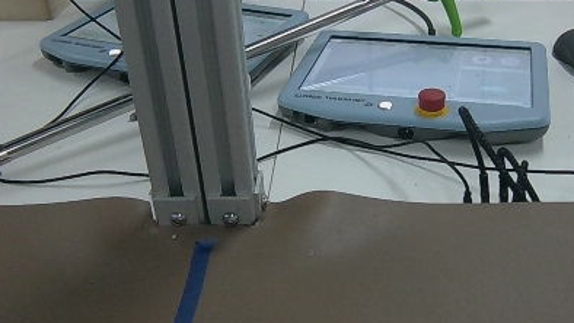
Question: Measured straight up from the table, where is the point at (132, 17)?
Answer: 14.3 cm

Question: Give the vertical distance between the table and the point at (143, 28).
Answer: 13.7 cm

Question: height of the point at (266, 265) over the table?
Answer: 0.0 cm

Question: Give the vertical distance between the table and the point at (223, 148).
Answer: 6.0 cm

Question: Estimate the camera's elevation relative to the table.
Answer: 28.6 cm

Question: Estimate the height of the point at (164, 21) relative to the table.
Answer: 14.1 cm

